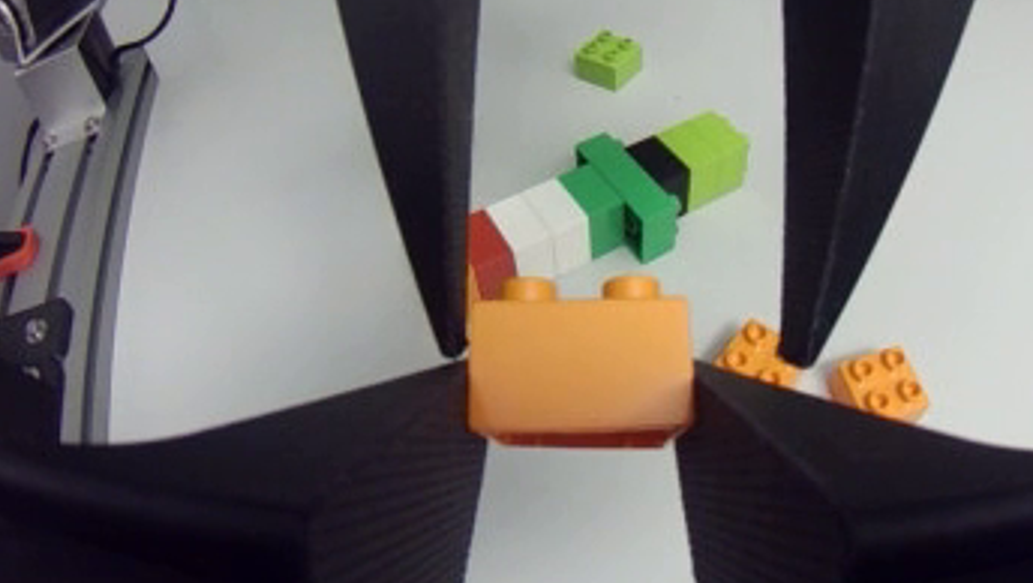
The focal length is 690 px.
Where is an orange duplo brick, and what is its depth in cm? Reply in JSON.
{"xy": [578, 362], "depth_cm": 10.0}
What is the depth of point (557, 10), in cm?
50.6
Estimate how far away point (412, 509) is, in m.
0.067
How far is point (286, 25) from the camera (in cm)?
52.2
